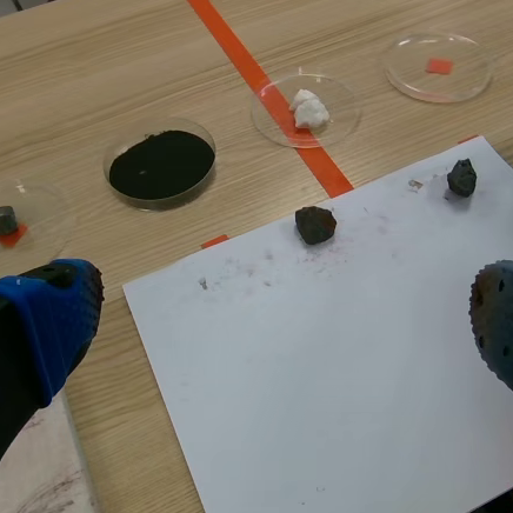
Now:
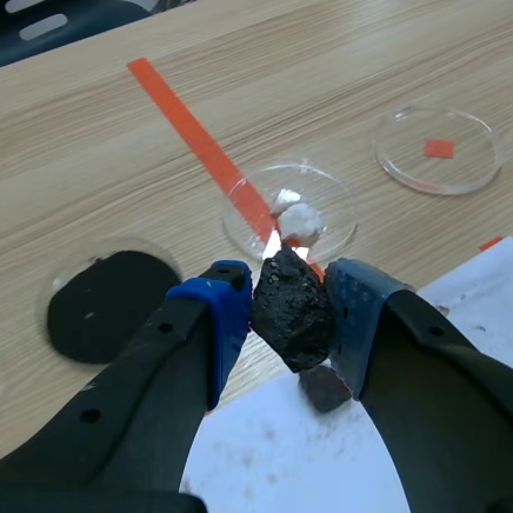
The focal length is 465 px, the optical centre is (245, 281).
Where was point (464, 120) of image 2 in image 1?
[466, 45]
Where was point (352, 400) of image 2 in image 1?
[334, 238]
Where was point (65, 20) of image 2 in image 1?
out of view
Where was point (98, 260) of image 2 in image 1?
[151, 136]
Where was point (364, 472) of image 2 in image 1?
[336, 284]
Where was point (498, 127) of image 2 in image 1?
[496, 52]
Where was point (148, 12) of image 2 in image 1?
out of view
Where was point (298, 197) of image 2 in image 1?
[312, 95]
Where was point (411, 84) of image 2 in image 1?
[426, 15]
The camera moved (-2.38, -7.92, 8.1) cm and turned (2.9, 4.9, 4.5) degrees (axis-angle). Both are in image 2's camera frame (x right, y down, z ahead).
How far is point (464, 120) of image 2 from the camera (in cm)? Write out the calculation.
Match in image 1: (466, 45)
Lens distortion: small
With the camera's turn undone = (466, 45) rotated by (-2.9, -4.9, -4.5) degrees = (398, 67)
Parallax in x = 398 - 464 = -66 px
Pixels from centre = 398 - 245 = 153 px
Depth = (focal length × move right - pixels from centre × move ahead) / parallax = (465 × (-2.38) - 153 × 8.1) / (-66) = (-1106.7 - 1239.3) / (-66) = -2346 / (-66) = 35.5 cm
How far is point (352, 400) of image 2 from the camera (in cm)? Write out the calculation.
Match in image 1: (334, 238)
Lens distortion: small
With the camera's turn undone = (334, 238) rotated by (-2.9, -4.9, -4.5) degrees = (290, 257)
Parallax in y = 257 - 400 = -143 px
Pixels from centre = 257 - 281 = -24 px
Depth = (focal length × move down - pixels from centre × move ahead) / parallax = (465 × (-7.92) - (-24) × 8.1) / (-143) = (-3682.8 - (-194.4)) / (-143) = -3488.4 / (-143) = 24.4 cm
